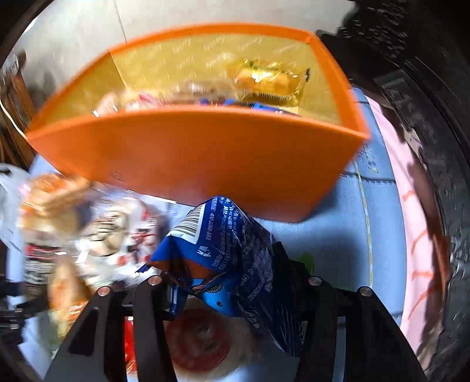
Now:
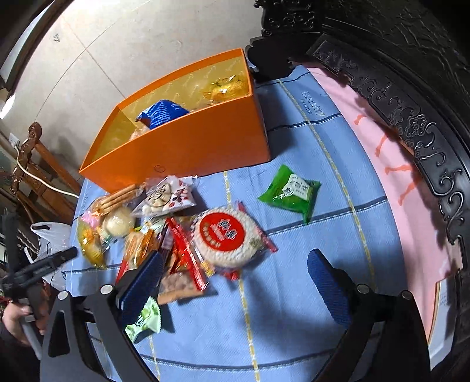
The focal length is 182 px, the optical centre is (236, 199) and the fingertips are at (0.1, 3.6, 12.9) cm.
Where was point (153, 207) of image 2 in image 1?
[93, 254]
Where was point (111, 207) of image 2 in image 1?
[48, 211]
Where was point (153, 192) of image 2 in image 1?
[99, 219]
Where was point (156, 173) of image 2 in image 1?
[114, 180]
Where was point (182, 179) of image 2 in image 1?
[151, 205]
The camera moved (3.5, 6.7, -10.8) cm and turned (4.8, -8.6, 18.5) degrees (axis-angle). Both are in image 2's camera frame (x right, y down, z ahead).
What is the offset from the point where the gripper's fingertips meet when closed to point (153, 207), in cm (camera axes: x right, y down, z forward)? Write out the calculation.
Same point in image 1: (93, 254)
Lens distortion: too large to triangulate
Depth ≈ 21.5 cm
Right of the camera ≈ -10.5 cm
Down from the camera ≈ 1.0 cm
From the fingertips = (right, down, depth) - fingertips = (-10.5, 1.0, 21.5) - (0.1, 3.6, 12.9) = (-10.6, -2.6, 8.6) cm
Between the fingers? no
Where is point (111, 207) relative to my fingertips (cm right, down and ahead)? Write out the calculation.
Same point in image 1: (48, 211)
Lens distortion: too large to triangulate
Depth ≈ 23.9 cm
Right of the camera ≈ -19.9 cm
Down from the camera ≈ 1.2 cm
From the fingertips = (right, down, depth) - fingertips = (-19.9, 1.2, 23.9) - (0.1, 3.6, 12.9) = (-20.0, -2.4, 11.0) cm
Between the fingers? no
